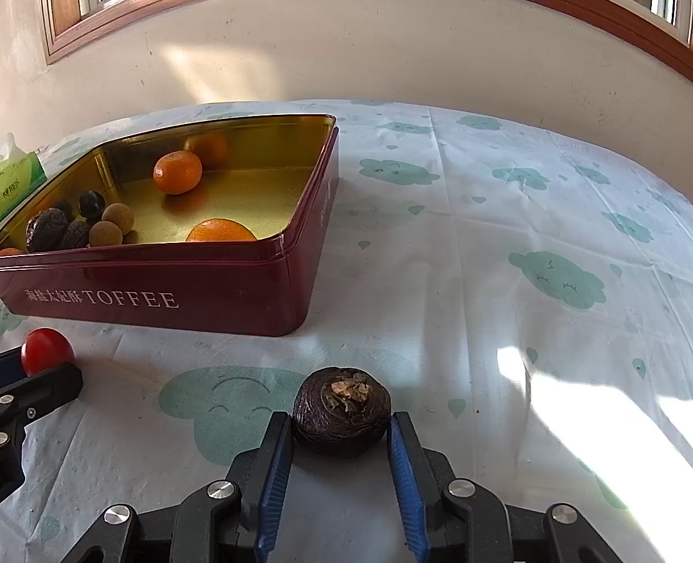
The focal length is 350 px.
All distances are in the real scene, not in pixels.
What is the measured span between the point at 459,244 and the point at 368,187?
8.9 centimetres

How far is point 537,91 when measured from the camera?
48.3 centimetres

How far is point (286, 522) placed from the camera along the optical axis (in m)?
0.095

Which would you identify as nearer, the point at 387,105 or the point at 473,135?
the point at 473,135

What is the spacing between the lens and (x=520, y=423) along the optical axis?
0.121 meters

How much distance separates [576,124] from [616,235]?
39.9 cm

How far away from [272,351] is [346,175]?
0.577 ft

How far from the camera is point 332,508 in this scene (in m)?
0.099

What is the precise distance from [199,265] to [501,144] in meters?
0.367

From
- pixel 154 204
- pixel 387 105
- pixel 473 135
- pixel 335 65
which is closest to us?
pixel 154 204

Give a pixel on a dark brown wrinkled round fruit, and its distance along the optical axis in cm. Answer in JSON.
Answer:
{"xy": [342, 411], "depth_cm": 10.6}

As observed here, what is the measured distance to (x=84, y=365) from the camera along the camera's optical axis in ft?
0.460

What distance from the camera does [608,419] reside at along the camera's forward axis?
0.120 m

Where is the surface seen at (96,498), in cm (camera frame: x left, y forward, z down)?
(9.9, 9.2, 8.1)

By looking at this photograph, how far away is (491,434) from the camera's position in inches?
4.66

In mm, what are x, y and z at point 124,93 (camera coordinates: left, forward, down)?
(501, 614, -462)

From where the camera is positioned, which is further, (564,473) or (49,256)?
(49,256)

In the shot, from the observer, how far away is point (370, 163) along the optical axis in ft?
0.975
